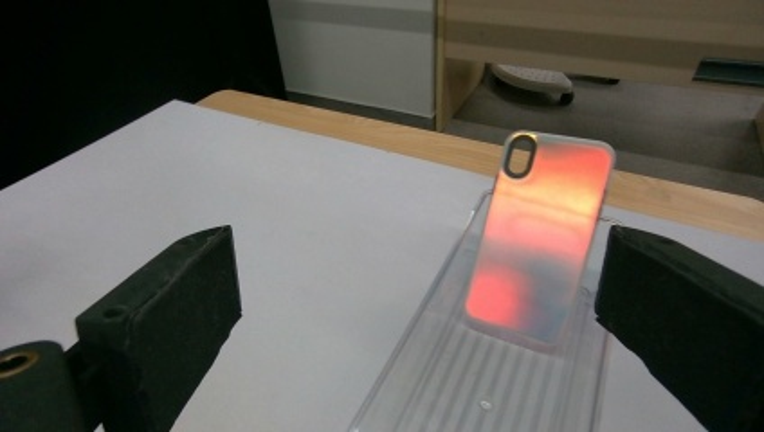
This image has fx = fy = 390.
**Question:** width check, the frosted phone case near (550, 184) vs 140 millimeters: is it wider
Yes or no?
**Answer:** no

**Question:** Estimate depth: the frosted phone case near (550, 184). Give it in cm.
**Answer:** approximately 27 centimeters

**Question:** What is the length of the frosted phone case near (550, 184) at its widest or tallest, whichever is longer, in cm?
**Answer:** approximately 15 centimeters

